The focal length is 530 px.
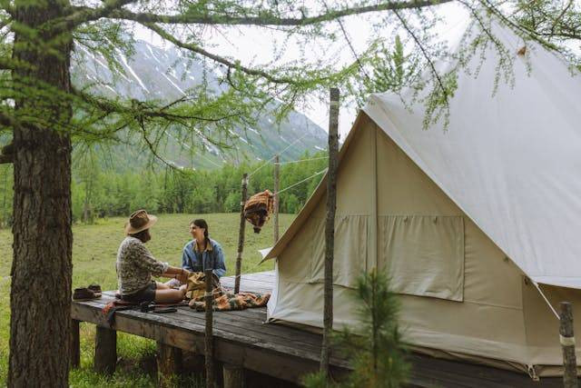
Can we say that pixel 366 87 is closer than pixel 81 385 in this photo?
Yes

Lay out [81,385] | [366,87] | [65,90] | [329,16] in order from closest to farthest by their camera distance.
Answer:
[329,16] < [65,90] < [366,87] < [81,385]

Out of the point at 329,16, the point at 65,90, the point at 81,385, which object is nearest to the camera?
the point at 329,16

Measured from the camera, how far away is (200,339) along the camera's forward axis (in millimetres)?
4680

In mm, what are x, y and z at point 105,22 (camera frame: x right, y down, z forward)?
(-1304, -1211, 3719)

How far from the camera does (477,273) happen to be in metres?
3.77

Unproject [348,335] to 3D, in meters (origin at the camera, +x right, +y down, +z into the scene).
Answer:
(0.16, 0.40, 1.47)

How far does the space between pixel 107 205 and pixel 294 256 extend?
18688 mm

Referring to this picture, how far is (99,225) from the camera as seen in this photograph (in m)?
20.9

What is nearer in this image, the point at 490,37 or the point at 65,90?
the point at 490,37

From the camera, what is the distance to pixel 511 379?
11.1 ft

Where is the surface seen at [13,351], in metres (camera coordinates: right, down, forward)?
(-1.78, 1.01, 3.39)

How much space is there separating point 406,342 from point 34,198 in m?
2.63

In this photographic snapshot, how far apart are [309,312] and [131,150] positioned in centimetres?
206

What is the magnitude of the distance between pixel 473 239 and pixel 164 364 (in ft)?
10.5

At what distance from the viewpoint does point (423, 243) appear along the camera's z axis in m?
4.05

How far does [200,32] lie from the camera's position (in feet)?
9.83

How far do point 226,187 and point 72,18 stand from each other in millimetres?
19443

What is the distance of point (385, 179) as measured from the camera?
430 cm

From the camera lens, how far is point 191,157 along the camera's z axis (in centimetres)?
434

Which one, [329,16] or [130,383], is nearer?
[329,16]

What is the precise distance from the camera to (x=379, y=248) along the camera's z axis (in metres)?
4.29

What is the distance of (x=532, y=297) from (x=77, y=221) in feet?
66.9
